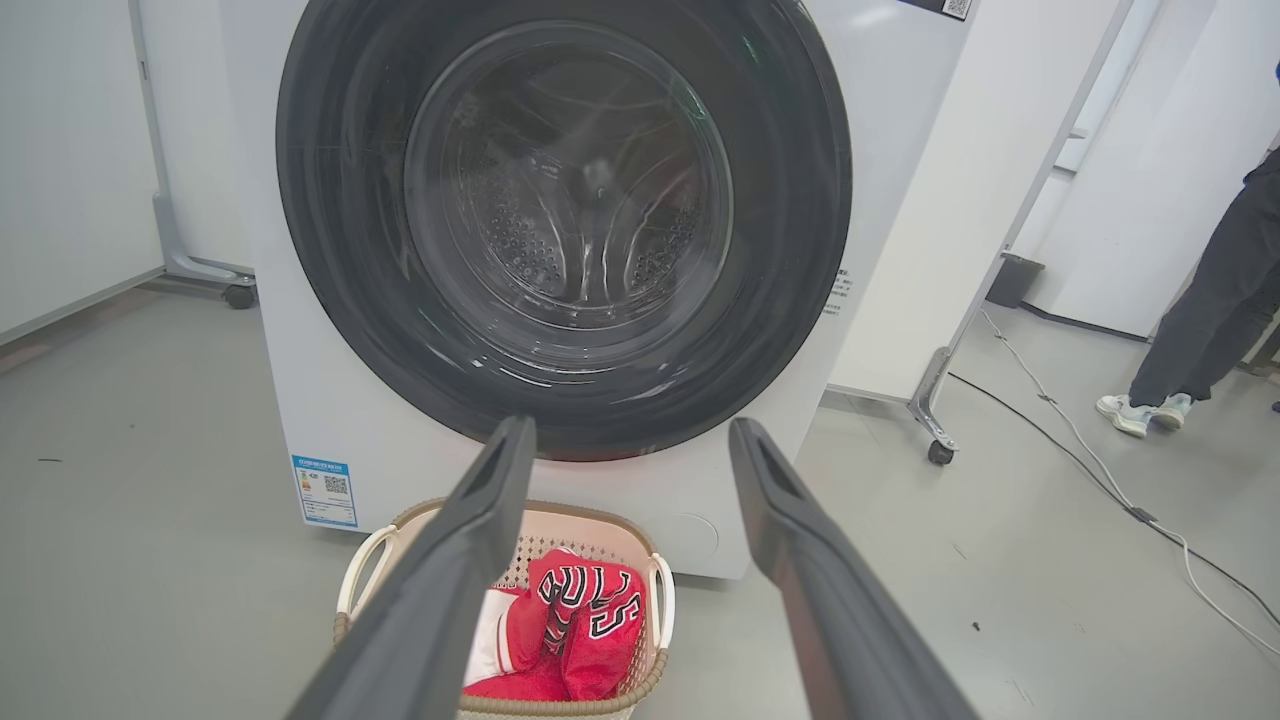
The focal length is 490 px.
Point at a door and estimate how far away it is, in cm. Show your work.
Position in the image: (329, 201)
Edge pixels: (290, 231), (846, 231)
Span in pixels = 846 − 290 = 556 px
Physical span ≈ 43.8 cm
Depth = focal length × physical span ÷ span in pixels = 490 × 43.8 ÷ 556 = 38.6 cm
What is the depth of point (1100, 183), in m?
2.201
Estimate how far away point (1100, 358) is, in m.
1.960
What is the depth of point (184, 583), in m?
0.465
